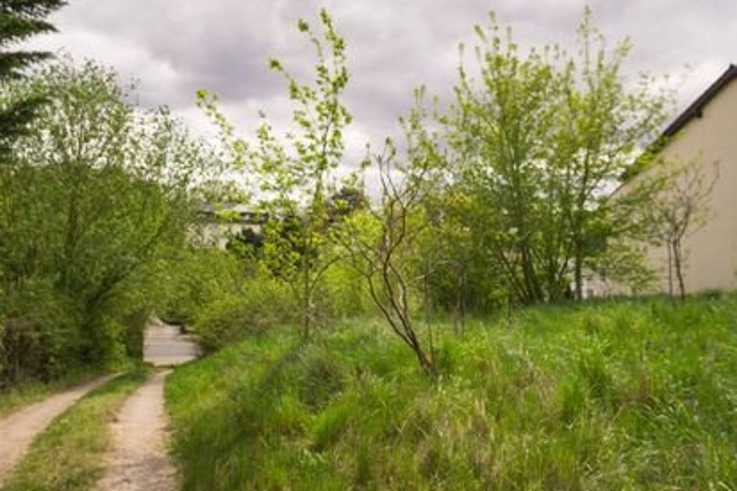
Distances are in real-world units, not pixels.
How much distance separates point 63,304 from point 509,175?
16231mm

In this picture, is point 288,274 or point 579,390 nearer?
point 579,390

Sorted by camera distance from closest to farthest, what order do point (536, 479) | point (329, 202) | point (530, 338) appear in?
point (536, 479) < point (530, 338) < point (329, 202)

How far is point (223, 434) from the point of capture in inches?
247

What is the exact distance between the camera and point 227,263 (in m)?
23.3

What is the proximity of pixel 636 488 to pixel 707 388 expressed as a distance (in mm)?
1587

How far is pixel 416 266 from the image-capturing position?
12.9 metres

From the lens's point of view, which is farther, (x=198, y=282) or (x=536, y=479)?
(x=198, y=282)

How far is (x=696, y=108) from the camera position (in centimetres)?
2036

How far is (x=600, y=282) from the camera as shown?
14.7m

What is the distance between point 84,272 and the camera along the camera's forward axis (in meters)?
18.3

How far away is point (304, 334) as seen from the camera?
9.10 meters

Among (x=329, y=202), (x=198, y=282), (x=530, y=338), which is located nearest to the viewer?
(x=530, y=338)

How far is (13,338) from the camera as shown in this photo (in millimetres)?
15236

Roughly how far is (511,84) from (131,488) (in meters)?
12.1

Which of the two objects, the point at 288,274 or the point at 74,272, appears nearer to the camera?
the point at 288,274

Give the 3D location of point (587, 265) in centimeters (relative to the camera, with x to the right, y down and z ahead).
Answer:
(585, 49, 1391)

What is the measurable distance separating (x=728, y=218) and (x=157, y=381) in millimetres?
22033

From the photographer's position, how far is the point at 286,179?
8.90 meters

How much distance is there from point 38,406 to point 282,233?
352 inches

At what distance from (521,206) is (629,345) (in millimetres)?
7938

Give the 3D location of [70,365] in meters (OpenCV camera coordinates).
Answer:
(-12.47, 4.97, 19.49)

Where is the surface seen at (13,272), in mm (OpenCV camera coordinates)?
(-12848, 966, 16482)
